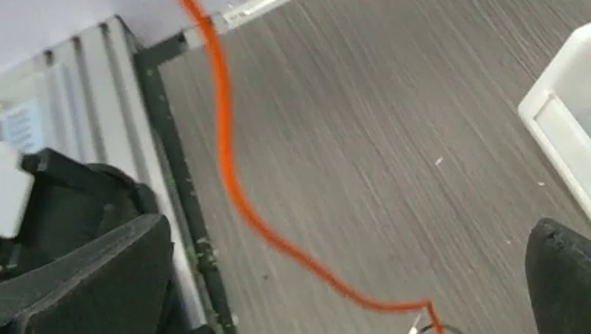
**Question:** In terms of distance from the camera, does pixel 489,124 exceed pixel 172,44?
A: Yes
B: No
**Answer:** B

**Question:** Could you figure out which of pixel 372,164 and pixel 346,43 is farther away?
A: pixel 346,43
B: pixel 372,164
**Answer:** A

**Question:** Depth estimate for pixel 530,47, please.
A: 283 millimeters
B: 448 millimeters
**Answer:** B

